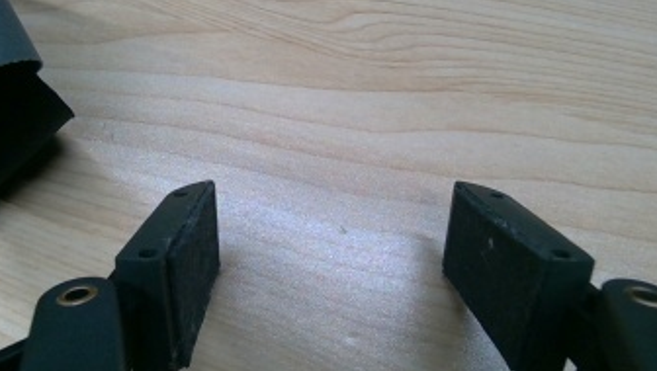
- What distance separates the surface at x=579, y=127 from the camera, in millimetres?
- Roughly 136 mm
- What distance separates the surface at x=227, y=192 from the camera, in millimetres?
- Roughly 116 mm
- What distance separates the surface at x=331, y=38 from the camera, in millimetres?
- Roughly 150 mm
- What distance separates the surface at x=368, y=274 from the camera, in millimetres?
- Roughly 107 mm
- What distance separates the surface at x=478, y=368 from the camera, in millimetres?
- Roughly 97 mm
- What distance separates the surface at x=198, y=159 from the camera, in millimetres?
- Roughly 121 mm
